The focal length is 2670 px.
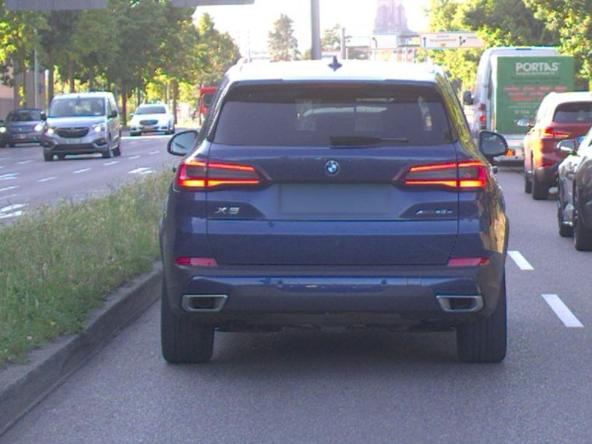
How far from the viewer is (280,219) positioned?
45.9 ft

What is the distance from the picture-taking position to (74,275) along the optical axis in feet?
61.5

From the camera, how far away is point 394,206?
45.7 feet

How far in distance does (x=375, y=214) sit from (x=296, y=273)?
513mm

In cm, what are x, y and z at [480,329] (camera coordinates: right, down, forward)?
(97, 56, 1403)

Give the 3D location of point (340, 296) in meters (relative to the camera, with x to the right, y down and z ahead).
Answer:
(0.23, 0.38, 13.90)

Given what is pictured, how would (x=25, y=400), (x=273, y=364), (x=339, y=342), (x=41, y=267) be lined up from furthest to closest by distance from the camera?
1. (x=41, y=267)
2. (x=273, y=364)
3. (x=339, y=342)
4. (x=25, y=400)

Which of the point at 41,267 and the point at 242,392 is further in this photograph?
the point at 41,267

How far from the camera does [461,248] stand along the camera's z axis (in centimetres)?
1400

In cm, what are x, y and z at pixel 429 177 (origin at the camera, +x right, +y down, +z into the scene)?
(70, -23, 1400)

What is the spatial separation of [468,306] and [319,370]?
1465 mm

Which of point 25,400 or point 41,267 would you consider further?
point 41,267

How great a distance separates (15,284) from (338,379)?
369 centimetres

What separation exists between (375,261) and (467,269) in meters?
0.49

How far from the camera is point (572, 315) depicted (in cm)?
1901

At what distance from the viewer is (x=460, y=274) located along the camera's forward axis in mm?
14031

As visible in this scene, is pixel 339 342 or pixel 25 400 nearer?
pixel 25 400

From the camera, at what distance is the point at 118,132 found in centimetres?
7242

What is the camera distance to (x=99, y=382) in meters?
14.6

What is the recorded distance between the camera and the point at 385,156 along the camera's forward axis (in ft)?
46.0

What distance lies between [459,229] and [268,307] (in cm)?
109

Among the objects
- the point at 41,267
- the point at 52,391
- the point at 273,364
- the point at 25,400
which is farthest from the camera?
the point at 41,267

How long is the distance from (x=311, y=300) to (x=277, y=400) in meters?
0.56
